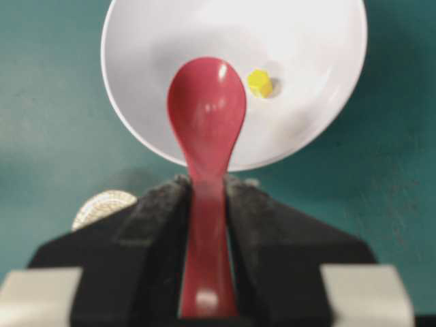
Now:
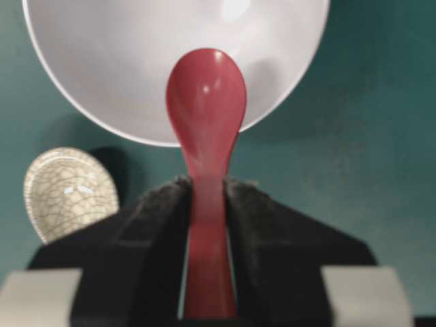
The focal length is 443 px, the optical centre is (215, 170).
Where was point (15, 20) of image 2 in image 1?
[94, 87]
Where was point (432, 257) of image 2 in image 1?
out of view
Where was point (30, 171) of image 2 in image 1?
[81, 212]
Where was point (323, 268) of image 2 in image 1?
on the gripper
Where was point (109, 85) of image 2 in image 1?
[165, 125]
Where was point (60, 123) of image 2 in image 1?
[117, 176]
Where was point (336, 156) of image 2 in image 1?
[390, 216]
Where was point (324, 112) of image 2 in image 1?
[374, 169]
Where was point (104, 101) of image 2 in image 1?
[159, 134]
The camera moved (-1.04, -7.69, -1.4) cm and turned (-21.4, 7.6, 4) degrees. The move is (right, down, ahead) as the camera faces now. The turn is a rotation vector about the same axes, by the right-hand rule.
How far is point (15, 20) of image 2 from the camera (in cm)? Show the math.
In image 1: (94, 87)
Lens distortion: small
Corrected for the turn = (94, 87) rotated by (21.4, -7.6, -4) degrees = (-12, -104)
Disparity in y = -104 − 20 = -124 px
Pixels from centre = -104 − 170 = -274 px
Depth = (focal length × move down − pixels from centre × move ahead) / disparity = (443 × (-7.69) − (-274) × (-1.4)) / (-124) = (-3406.67 − 383.6) / (-124) = -3790.27 / (-124) = 30.6 cm
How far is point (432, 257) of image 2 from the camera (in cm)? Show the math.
In image 1: out of view, so can't triangulate
Depth ≈ 31.9 cm
